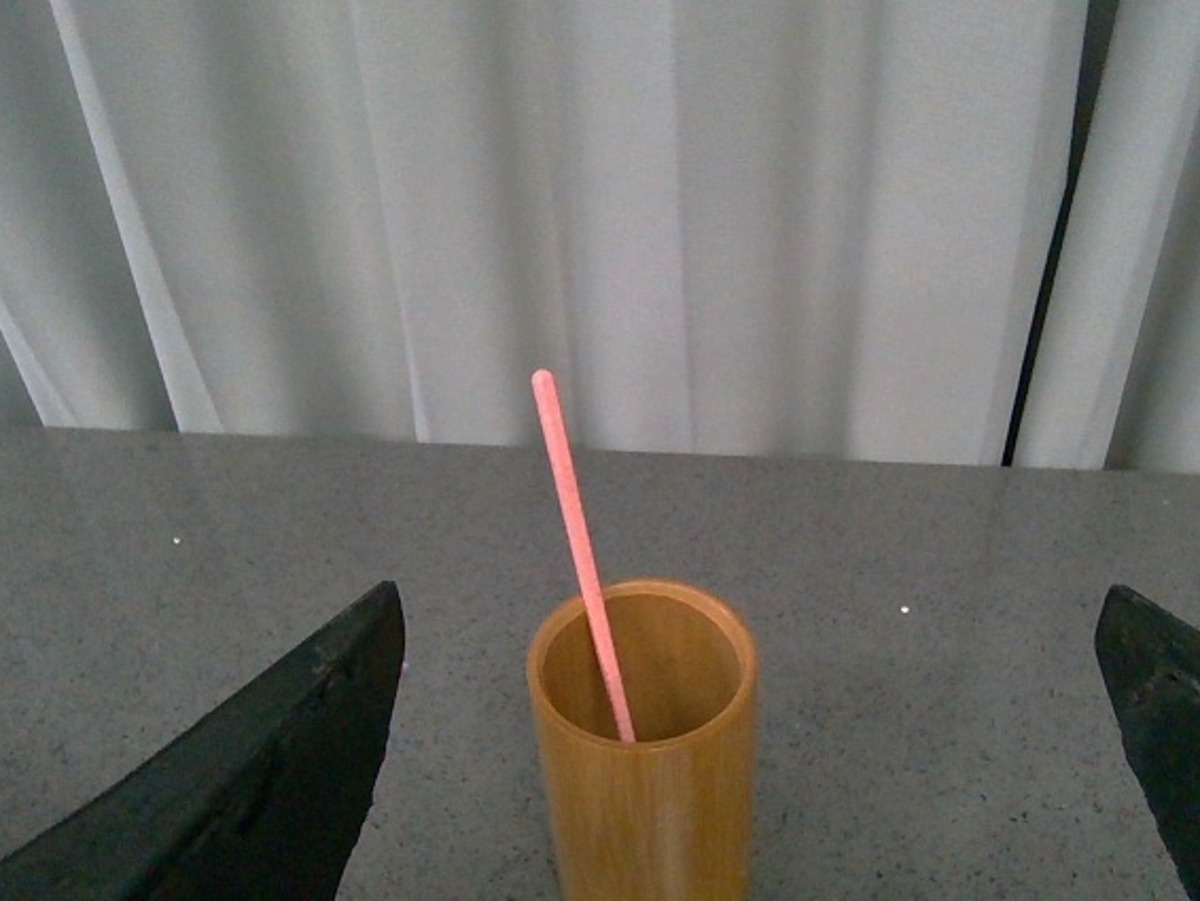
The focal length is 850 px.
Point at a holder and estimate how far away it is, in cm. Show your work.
Pixel: (641, 802)
Edge pixels: (539, 747), (753, 747)
Apparent size = 753 − 539 = 214 px
Physical size ≈ 7.1 cm
Depth = focal length × physical size ÷ apparent size = 850 × 7.1 ÷ 214 = 28.2 cm
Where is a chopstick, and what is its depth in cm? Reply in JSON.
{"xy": [569, 511], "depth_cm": 30.7}
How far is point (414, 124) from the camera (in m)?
0.529
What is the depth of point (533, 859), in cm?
36.0
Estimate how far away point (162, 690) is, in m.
0.446
